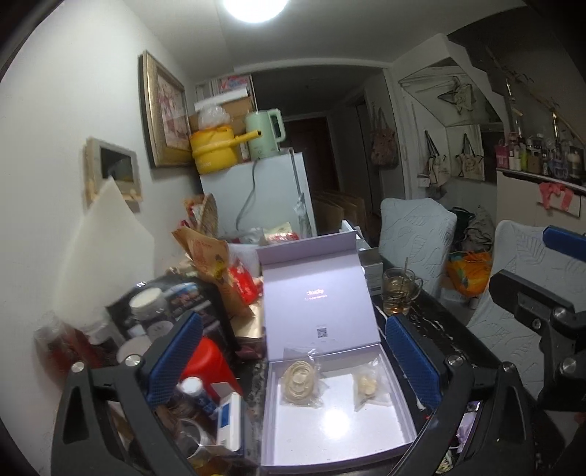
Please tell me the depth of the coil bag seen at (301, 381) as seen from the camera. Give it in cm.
The depth is 35.7 centimeters.
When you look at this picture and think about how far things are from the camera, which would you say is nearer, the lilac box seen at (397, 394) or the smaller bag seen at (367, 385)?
The lilac box is nearer.
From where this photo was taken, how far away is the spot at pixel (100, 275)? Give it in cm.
It's roughly 31.8 centimeters from the lens.
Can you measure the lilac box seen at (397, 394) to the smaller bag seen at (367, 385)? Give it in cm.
Best guess: 7.7 centimeters.
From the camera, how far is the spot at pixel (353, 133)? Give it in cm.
Somewhere near 297.7 centimeters.
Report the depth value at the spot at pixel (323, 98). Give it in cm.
258.7 centimeters from the camera.
